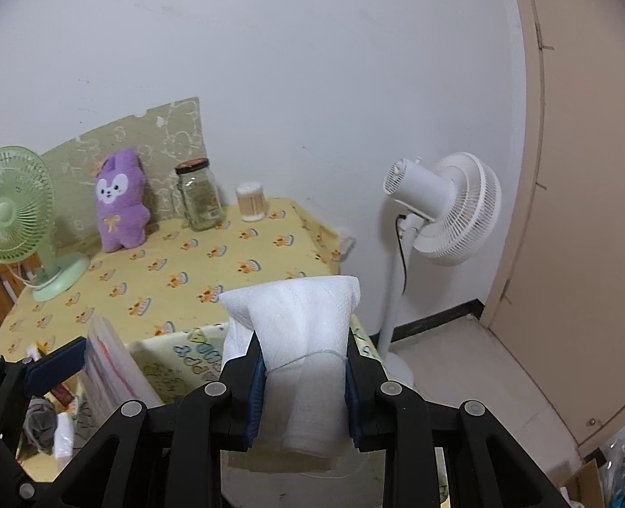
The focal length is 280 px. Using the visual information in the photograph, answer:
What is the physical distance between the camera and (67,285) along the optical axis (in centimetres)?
39.7

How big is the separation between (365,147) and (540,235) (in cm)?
72.8

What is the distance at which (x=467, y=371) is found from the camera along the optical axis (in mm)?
962

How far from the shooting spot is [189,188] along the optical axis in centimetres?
49.8

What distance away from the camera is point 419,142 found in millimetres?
698

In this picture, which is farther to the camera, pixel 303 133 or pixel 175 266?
pixel 303 133

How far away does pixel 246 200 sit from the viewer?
54.1 cm

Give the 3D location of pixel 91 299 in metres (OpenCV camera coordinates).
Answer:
(-0.379, 0.074, 0.365)

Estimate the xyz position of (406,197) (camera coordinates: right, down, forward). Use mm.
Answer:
(205, -124, 575)

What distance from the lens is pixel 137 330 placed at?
1.001 feet

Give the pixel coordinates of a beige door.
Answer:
(598, 182)

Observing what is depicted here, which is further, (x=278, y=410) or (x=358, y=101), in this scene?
(x=358, y=101)

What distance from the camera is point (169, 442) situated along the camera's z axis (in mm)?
58

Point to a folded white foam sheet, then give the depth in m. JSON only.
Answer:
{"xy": [304, 341], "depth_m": 0.095}

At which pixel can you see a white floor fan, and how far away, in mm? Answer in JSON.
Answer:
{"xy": [440, 209], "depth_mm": 584}

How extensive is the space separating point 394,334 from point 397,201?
0.707 metres

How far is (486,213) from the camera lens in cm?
49.2

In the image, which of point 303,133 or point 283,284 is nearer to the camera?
point 283,284

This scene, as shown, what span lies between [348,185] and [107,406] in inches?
27.37

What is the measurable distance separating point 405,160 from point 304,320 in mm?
550
